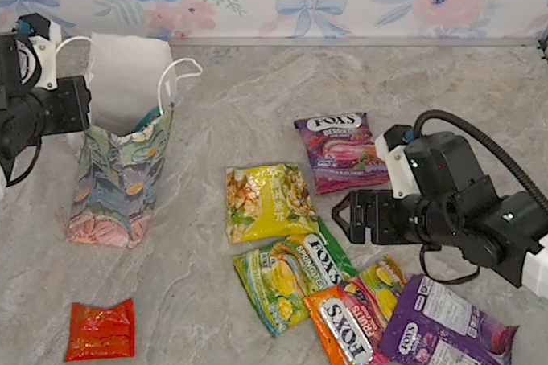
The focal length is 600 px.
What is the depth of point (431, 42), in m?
1.27
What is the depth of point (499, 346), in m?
0.83
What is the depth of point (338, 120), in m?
1.07
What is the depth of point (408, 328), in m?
0.83
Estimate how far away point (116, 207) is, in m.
0.90
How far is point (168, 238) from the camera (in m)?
0.96
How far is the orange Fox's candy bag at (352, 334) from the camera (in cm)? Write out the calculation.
True span ≈ 9.3 cm
Edges: (321, 347), (383, 322)
Apparent span = √((383 − 321)² + (347 − 322)²) = 67 px
Depth = focal length × true span ÷ apparent span = 600 × 9.3 ÷ 67 = 83.3 cm
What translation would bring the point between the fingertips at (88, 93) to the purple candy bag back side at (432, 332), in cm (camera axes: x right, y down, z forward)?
47.3, 32.9, 0.5
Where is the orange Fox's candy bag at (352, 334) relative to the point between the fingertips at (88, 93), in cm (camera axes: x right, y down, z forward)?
36.6, 33.6, 1.6
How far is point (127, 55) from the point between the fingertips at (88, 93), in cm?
10.2
